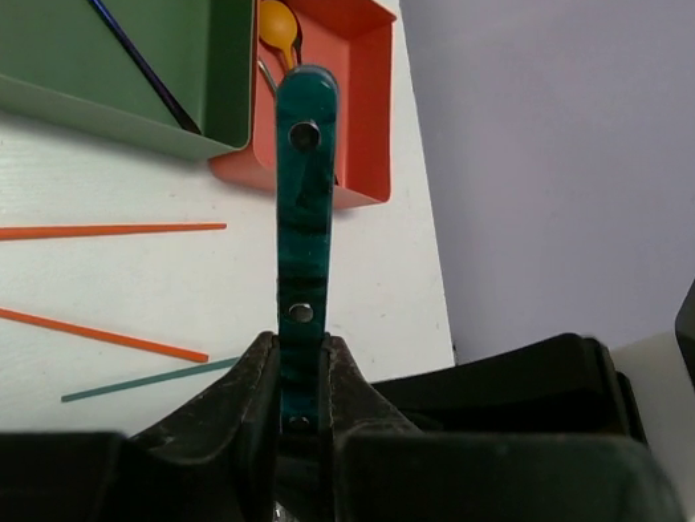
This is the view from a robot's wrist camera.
How long would the dark teal riveted handle be if I held it up to a ruler (inches)? Roughly is fine. Return JSON.
Answer:
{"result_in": 4}
What's farther from the viewpoint: the dark slim utensil near (170, 102) or the dark teal riveted handle? Return JSON.
Answer:
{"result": "dark slim utensil"}
i wonder if the dark teal riveted handle is wider than 0.9 in
Return JSON.
Answer:
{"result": false}
What is the Euclidean distance between the dark teal riveted handle near (307, 97) and the dark slim utensil near (170, 102) (inches)? Roughly is fine. Return JSON.
Answer:
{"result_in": 13}
